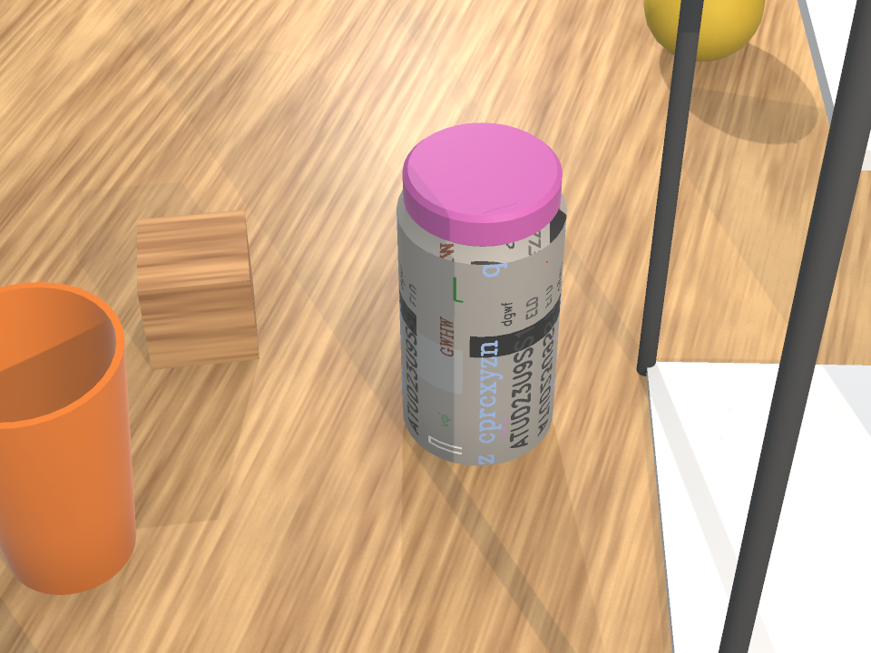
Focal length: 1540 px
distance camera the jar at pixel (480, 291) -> 580 millimeters.
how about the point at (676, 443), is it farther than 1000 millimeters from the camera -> No.
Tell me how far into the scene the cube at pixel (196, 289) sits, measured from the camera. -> 670 millimeters.
